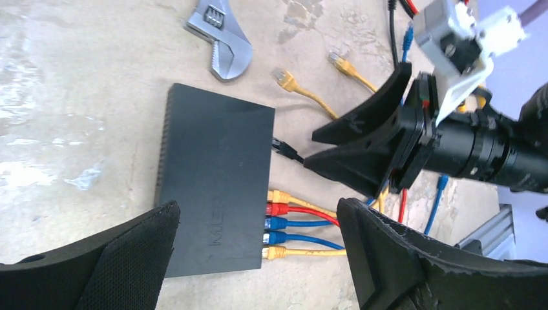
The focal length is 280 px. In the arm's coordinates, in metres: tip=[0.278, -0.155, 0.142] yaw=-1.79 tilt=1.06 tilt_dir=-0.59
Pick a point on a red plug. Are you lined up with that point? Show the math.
Red plug: pixel (276, 209)
Going straight down, the gripper lands at: (201, 196)
Offset right in the picture ≈ 0.083 m
Offset up in the picture ≈ -0.014 m
Picture right, in the arm's axes = (cos(yaw), sin(yaw)) = (cos(-1.79), sin(-1.79)) = (-0.217, -0.976)
Picture up, in the arm's axes = (-sin(yaw), cos(yaw)) = (0.976, -0.217)
Move = offset right × picture right + offset up × picture up = 0.083 × (-0.217, -0.976) + (-0.014) × (0.976, -0.217) = (-0.032, -0.078) m
New position = tip + move = (0.278, -0.155) + (-0.032, -0.078) = (0.246, -0.233) m
Distance to move = √((-0.032)² + (-0.078)²) = 0.084 m
Lined up (within 0.02 m)? 0.084 ≥ 0.02, so no
